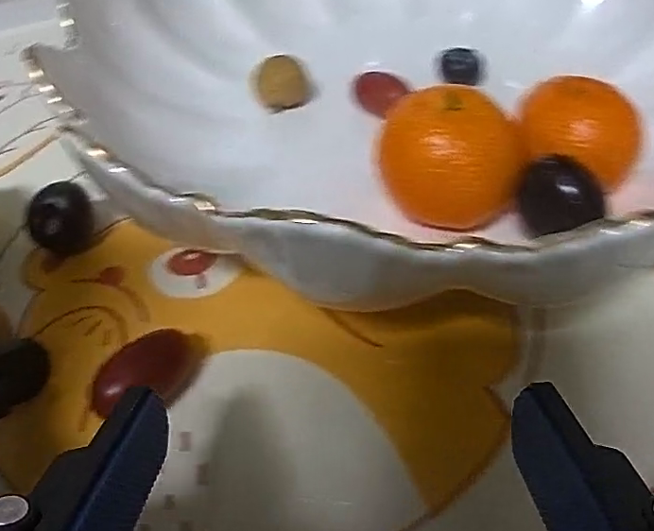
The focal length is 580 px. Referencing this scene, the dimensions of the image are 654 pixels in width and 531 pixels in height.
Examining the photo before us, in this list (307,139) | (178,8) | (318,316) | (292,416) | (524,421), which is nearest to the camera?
(524,421)

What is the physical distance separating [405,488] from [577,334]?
7.3cm

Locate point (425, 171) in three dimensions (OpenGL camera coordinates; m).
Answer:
(0.029, 0.028, -0.170)

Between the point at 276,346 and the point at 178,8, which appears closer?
the point at 276,346

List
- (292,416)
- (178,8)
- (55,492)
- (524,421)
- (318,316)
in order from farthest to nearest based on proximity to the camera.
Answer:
(178,8) → (318,316) → (292,416) → (524,421) → (55,492)

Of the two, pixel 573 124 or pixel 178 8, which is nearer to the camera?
pixel 573 124

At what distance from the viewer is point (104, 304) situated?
0.186m

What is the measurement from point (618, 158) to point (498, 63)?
0.113 m

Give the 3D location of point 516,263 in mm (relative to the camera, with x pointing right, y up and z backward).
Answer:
(37, 0, -109)

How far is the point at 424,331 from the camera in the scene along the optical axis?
17.2 centimetres

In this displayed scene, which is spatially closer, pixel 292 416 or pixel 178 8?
pixel 292 416

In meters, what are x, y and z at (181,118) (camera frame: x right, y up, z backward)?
(-0.059, 0.059, -0.228)

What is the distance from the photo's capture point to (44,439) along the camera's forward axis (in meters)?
0.152

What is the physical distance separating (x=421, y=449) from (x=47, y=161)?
0.678ft

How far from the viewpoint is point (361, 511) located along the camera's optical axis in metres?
0.136

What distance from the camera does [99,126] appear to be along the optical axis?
0.538ft

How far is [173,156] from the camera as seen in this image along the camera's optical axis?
20.5 centimetres

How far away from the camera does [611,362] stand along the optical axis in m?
0.159

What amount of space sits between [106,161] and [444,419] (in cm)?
10.8

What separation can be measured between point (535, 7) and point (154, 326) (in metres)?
0.243

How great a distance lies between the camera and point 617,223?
9.7 cm

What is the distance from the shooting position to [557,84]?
18.2 cm

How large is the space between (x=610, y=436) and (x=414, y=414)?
0.184 ft
